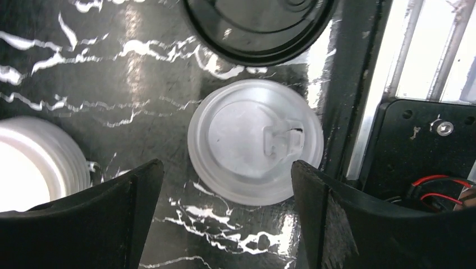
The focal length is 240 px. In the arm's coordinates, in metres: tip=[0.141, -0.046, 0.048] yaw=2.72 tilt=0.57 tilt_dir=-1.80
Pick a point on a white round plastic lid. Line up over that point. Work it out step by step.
White round plastic lid: pixel (23, 187)
Spot straight below the gripper: (233, 144)
Offset right in the image: about -0.149 m
Offset up in the image: about -0.025 m
Image right, in the arm's axes = (cos(yaw), sin(yaw)) = (cos(2.72), sin(2.72)) = (-0.912, 0.409)
Image up, in the arm's axes = (-sin(yaw), cos(yaw)) = (-0.409, -0.912)
Move = offset right * image right + offset up * image up = -0.149 * (-0.912, 0.409) + (-0.025) * (-0.409, -0.912) = (0.146, -0.038) m
Goal = tip + move = (0.141, -0.046) + (0.146, -0.038) = (0.287, -0.084) m
Distance to move = sqrt(0.146^2 + (-0.038)^2) = 0.151 m
Lined up already (within 0.02 m)? 0.151 >= 0.02, so no
